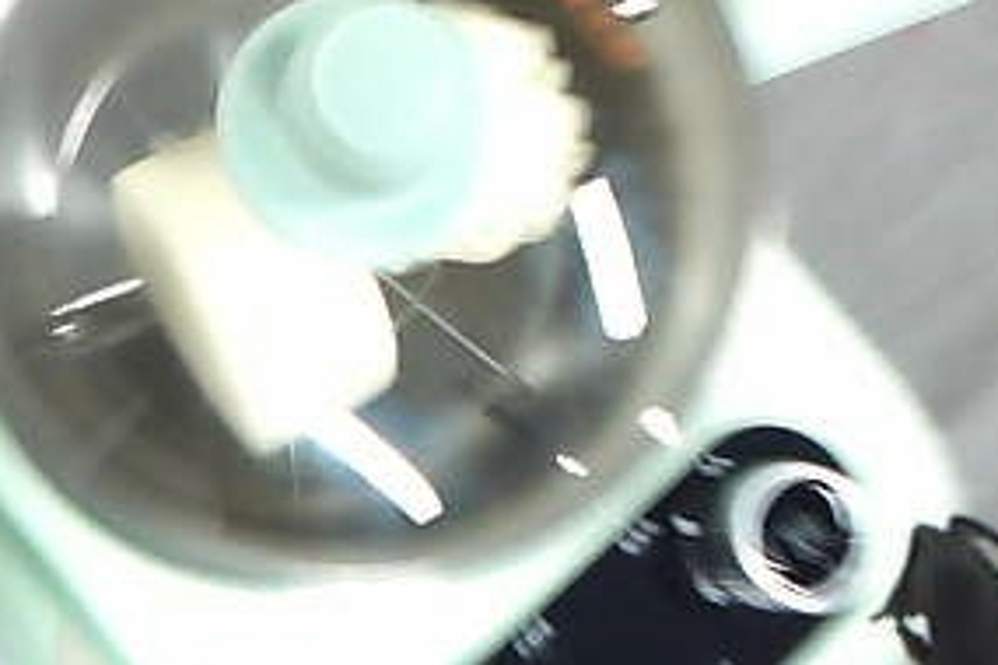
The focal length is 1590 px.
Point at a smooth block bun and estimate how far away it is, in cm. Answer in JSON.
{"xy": [246, 302], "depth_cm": 29.0}
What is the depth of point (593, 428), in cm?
28.8
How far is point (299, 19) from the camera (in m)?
0.26
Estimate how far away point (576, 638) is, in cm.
35.5
